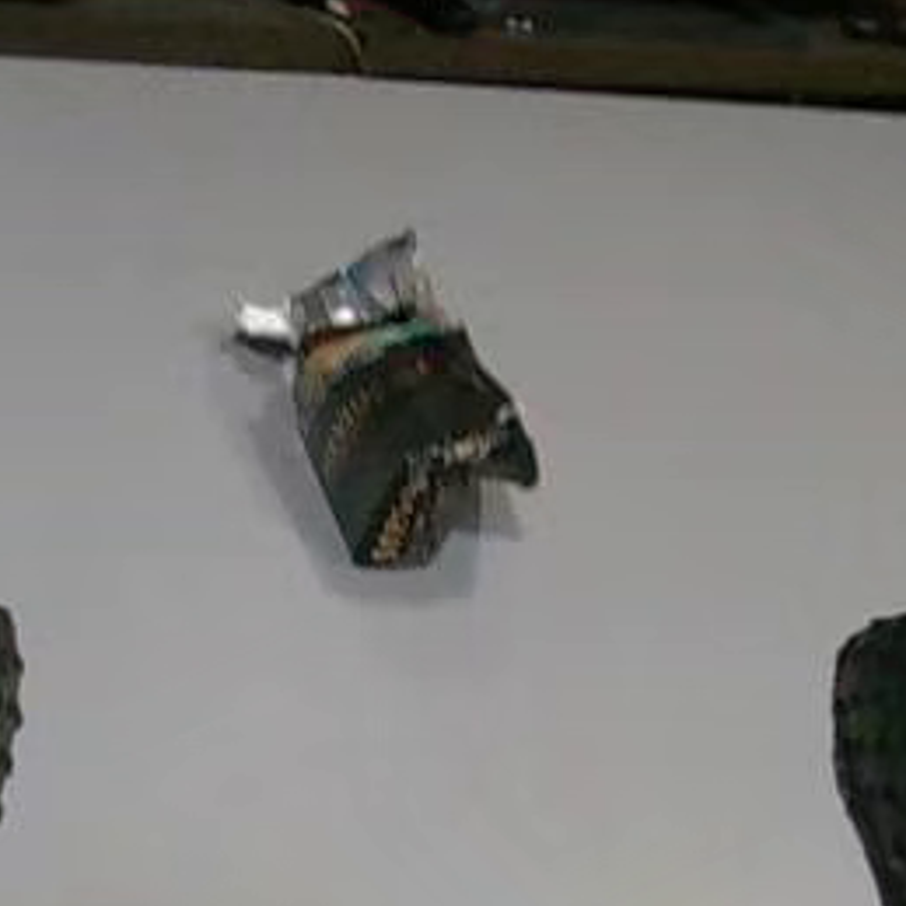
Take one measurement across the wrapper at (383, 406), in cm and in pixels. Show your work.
Real span ~ 4.5 cm
Endpoints: (303, 449), (479, 357)
Span in pixels = sqrt((479 - 303)**2 + (449 - 357)**2) = 199 px
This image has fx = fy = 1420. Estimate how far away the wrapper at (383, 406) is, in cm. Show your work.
Depth = focal length * real span / span in pixels = 1420 * 4.5 / 199 = 32.1 cm
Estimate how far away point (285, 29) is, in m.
1.09
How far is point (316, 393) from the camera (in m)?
0.32
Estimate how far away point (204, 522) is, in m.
0.29
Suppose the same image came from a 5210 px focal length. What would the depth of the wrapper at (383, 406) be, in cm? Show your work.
Depth = focal length * real span / span in pixels = 5210 * 4.5 / 199 = 117.8 cm
